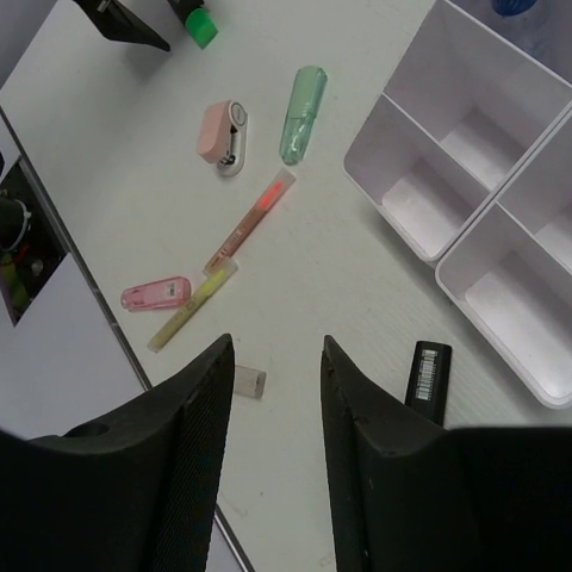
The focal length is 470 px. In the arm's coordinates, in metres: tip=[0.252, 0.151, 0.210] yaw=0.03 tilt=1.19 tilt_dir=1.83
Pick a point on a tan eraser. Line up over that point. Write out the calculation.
Tan eraser: at (250, 380)
Where the gripper would land: (425, 378)
Offset right in the picture: about -0.141 m
Offset up in the picture: about 0.001 m
Picture right, in the arm's axes = (cos(yaw), sin(yaw)) = (cos(0.03), sin(0.03)) = (1.000, 0.030)
Picture up, in the arm's axes = (-sin(yaw), cos(yaw)) = (-0.030, 1.000)
Move = offset right * picture right + offset up * picture up = -0.141 * (1.000, 0.030) + 0.001 * (-0.030, 1.000) = (-0.141, -0.003) m
New position = tip + move = (0.252, 0.151) + (-0.141, -0.003) = (0.111, 0.148) m
Distance to move = sqrt((-0.141)^2 + (-0.003)^2) = 0.141 m
Lined up before the move (within 0.02 m)? 0.141 >= 0.02, so no
